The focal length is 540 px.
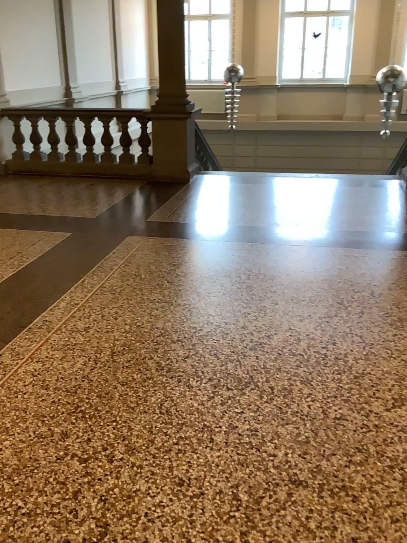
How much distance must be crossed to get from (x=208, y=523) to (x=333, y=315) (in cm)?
184

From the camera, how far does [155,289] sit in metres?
3.79

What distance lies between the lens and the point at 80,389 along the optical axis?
8.63 feet

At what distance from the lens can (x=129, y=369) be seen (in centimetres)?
281

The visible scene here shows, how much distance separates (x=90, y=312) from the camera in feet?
11.3

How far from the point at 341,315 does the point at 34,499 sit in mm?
2148

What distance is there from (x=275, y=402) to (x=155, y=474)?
71cm

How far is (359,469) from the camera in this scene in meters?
2.11

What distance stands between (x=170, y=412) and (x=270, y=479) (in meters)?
0.59

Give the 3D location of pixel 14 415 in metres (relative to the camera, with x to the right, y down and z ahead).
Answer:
(-0.86, 0.65, 2.43)

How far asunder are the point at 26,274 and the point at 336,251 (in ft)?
8.14

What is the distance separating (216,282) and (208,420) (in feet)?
5.33

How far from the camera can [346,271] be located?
4.11 meters

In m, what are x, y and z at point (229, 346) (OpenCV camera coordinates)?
(0.14, 0.42, 3.04)

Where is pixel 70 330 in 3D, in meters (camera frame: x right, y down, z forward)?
(-0.79, 0.35, 3.21)

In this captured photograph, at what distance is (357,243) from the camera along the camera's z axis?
470 centimetres

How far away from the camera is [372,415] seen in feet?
8.01

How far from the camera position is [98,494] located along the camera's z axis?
198 cm
